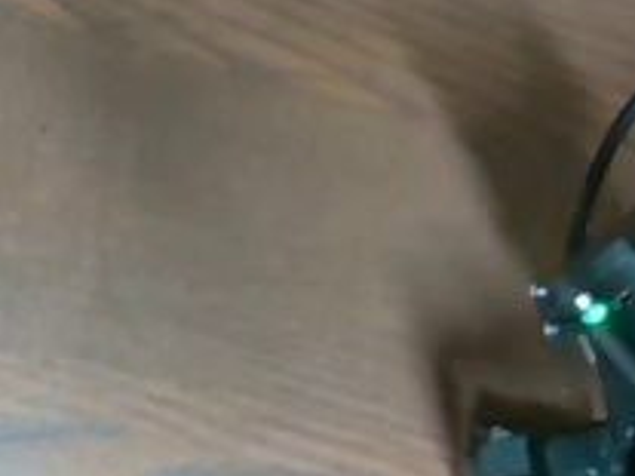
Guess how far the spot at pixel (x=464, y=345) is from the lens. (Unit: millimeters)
515 millimeters
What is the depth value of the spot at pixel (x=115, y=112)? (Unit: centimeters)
48.7 centimeters
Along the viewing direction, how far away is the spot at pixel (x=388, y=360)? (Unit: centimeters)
50.3 centimeters
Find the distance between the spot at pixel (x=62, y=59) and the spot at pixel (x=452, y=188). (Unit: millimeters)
210 millimeters
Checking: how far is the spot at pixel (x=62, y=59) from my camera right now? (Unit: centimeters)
48.5 centimeters
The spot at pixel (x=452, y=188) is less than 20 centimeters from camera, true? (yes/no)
No
